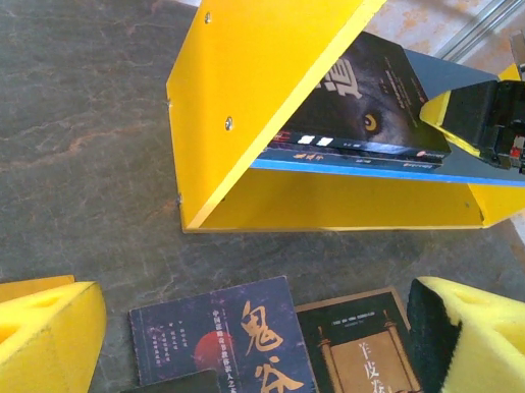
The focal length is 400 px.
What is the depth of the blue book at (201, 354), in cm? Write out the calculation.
Actual span ≈ 14.5 cm
Edge pixels: (139, 368), (300, 334)
Apparent span = √((300 - 139)² + (368 - 334)²) = 165 px
Distance from the camera = focal length · actual span / apparent span = 400 · 14.5 / 165 = 35.2 cm
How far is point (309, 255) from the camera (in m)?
0.460
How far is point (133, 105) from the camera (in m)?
0.465
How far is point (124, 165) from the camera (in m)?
0.418
